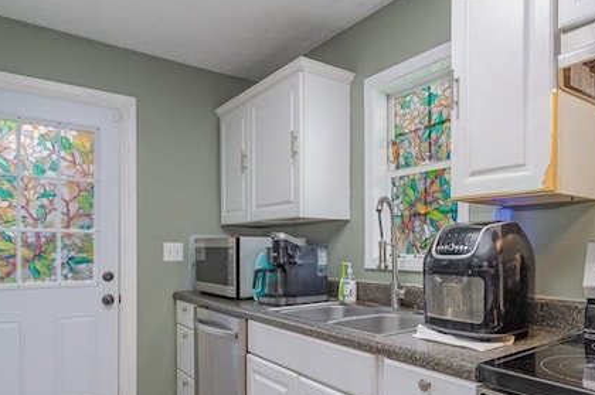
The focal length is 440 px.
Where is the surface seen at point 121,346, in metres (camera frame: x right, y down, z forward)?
(-1.06, 0.91, 2.80)

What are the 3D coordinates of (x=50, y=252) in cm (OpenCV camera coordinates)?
(-138, 33, 270)

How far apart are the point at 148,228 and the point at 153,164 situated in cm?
41

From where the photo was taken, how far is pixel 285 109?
2.46 meters

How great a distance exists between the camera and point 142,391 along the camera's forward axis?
9.28 ft

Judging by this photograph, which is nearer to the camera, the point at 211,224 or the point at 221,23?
the point at 221,23

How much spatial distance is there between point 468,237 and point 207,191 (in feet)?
7.23

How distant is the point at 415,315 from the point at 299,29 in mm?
1708

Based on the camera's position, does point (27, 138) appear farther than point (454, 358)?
Yes

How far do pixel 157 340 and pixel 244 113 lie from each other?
5.03 ft

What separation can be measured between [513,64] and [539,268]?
0.72 m

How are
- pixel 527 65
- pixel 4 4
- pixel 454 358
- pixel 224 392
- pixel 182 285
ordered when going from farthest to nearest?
pixel 182 285 → pixel 4 4 → pixel 224 392 → pixel 527 65 → pixel 454 358

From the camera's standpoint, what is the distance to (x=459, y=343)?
1222mm

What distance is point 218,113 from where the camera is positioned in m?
3.18

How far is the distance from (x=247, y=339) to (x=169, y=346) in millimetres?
1137

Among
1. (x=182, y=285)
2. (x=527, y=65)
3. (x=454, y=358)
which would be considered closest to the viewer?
(x=454, y=358)

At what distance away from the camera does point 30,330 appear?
2.60m

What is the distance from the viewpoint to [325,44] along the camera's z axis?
274 cm

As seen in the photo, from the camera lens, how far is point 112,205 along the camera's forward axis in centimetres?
288

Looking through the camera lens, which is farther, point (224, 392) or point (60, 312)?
point (60, 312)

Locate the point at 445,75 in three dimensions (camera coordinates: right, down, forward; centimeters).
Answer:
(69, -56, 206)

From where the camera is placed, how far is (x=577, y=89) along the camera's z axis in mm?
1280

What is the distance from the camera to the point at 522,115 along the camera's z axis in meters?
1.31
